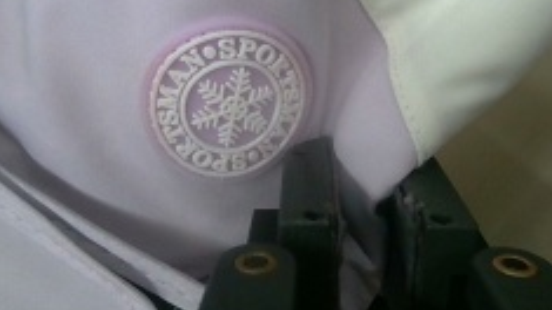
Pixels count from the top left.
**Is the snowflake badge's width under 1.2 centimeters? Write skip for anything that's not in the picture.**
no

